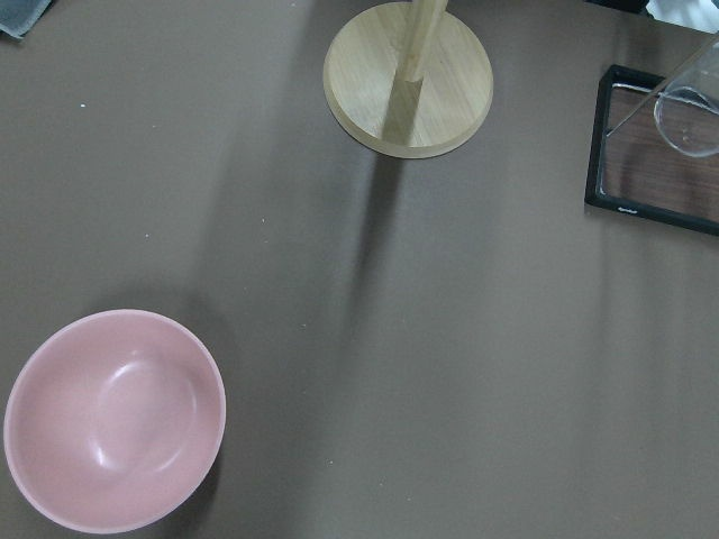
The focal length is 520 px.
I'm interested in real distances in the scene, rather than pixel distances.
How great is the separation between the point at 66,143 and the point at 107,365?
0.190 meters

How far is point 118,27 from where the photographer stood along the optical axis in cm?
45.9

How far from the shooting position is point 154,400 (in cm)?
38.1

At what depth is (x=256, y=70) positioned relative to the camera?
1.505ft

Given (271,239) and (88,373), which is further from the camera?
(271,239)

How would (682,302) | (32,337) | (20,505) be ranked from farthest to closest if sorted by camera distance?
(682,302) > (32,337) > (20,505)

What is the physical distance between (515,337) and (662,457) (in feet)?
0.472

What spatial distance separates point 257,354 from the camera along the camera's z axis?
1.306 ft

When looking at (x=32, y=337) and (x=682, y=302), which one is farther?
(x=682, y=302)

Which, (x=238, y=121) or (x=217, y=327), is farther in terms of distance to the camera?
(x=238, y=121)

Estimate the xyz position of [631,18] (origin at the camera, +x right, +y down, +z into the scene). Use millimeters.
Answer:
(263, -242, 503)

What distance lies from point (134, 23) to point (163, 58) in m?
0.046

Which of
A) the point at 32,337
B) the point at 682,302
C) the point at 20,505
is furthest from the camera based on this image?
the point at 682,302

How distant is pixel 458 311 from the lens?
41.8 cm

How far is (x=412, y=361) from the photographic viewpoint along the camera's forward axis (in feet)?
1.330

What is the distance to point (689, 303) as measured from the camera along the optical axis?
17.11 inches

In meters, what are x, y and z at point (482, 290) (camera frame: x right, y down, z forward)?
(0.099, 0.018, 0.424)

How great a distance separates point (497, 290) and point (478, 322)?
0.105ft

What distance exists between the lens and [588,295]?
0.429m

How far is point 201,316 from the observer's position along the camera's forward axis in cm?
40.2

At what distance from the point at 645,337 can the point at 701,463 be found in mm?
103

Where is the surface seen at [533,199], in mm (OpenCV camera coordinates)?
(148, -59, 448)

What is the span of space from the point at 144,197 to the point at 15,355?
0.498ft
